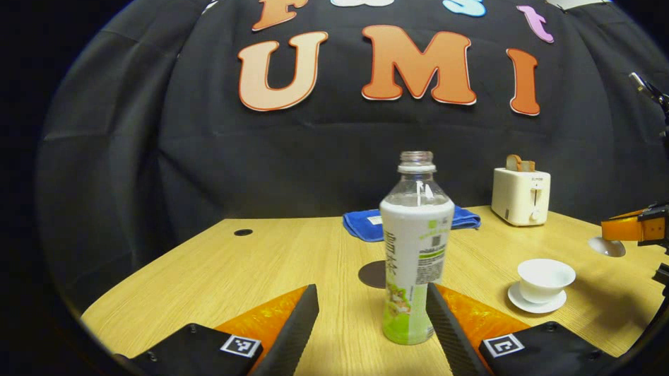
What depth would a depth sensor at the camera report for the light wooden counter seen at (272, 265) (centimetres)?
40.9 cm.

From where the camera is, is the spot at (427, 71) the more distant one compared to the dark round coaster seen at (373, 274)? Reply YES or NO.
YES.

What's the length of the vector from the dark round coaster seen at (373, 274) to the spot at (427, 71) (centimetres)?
66.8 cm.

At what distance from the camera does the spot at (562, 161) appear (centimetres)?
54.1 cm.

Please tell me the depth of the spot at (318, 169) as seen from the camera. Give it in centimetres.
67.1 cm.

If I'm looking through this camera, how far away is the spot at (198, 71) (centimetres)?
63.5 cm.

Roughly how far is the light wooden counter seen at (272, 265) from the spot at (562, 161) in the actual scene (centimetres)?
106.3 cm.

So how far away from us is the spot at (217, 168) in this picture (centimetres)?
68.1 cm.

